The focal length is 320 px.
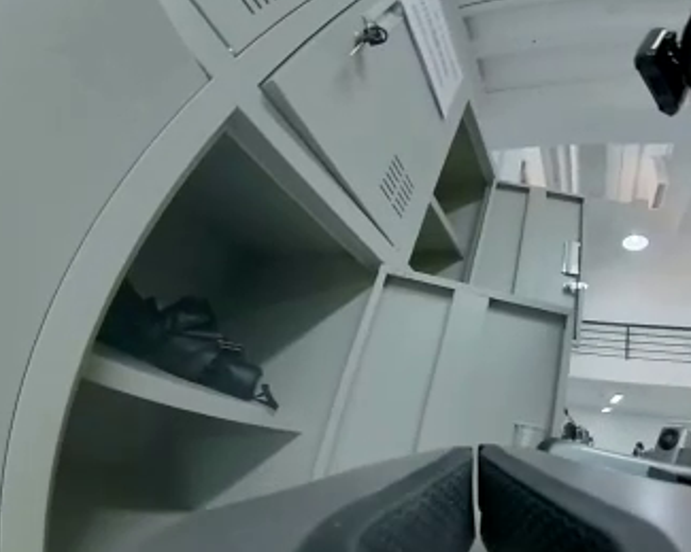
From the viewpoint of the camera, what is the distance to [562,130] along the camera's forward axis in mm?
1257

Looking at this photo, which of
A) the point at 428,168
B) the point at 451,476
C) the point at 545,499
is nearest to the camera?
the point at 545,499

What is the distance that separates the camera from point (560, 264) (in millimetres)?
600

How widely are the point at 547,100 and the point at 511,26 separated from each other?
0.41 metres

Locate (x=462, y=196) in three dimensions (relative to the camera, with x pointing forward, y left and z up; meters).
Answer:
(0.817, -0.301, 0.222)

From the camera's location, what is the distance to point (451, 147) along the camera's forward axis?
0.71 metres

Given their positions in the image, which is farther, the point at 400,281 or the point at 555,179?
the point at 555,179

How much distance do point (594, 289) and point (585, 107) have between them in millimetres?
4744

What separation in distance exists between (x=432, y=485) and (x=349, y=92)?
367 millimetres

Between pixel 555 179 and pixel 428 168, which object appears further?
pixel 555 179

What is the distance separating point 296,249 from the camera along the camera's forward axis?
0.50 m

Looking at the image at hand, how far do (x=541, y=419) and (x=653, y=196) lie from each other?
191.62 inches

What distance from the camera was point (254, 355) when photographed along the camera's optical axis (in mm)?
513

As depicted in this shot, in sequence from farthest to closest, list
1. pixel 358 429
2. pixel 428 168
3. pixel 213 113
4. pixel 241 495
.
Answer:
pixel 428 168 → pixel 241 495 → pixel 358 429 → pixel 213 113

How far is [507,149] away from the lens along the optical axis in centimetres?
150.9

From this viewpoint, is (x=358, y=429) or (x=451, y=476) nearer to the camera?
(x=451, y=476)

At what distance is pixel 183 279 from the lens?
0.59 m

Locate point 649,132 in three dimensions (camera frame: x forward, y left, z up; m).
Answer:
(0.986, -1.337, 0.746)

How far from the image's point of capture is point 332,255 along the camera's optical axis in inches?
19.37

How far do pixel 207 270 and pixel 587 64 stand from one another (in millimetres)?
1745

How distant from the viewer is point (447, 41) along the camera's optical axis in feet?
1.64

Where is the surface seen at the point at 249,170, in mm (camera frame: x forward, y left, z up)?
(329, 97, 102)

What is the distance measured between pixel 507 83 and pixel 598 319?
487.6 centimetres
